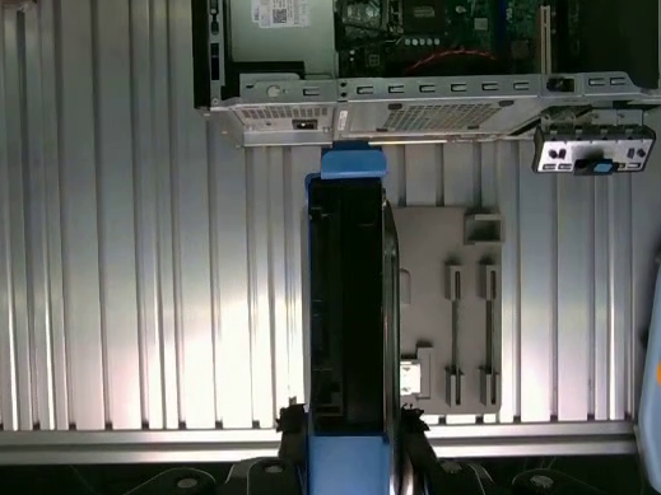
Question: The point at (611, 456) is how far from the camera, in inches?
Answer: The z-distance from the camera to the point at (611, 456) is 21.3 inches.

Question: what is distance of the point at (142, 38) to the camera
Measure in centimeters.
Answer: The depth of the point at (142, 38) is 51.9 centimeters.

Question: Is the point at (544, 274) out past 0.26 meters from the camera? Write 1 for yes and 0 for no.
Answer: 1

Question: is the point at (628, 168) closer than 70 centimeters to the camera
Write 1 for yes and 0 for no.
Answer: 1

